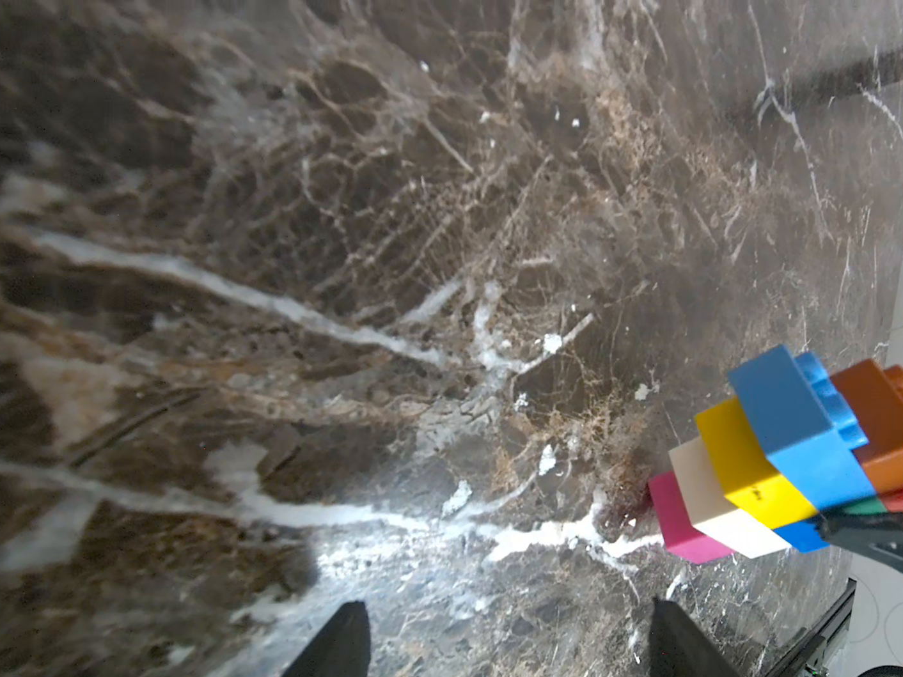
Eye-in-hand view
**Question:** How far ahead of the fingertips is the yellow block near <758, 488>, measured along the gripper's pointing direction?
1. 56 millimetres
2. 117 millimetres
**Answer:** 1.

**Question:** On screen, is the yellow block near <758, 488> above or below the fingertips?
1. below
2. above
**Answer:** 2.

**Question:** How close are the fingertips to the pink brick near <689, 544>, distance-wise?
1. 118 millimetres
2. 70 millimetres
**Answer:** 1.

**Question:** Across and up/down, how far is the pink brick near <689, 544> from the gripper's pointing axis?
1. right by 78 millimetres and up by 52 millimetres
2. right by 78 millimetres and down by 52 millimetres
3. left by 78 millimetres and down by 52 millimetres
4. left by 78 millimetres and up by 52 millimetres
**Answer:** 2.

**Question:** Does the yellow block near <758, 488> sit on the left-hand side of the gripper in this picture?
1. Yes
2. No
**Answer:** 2.

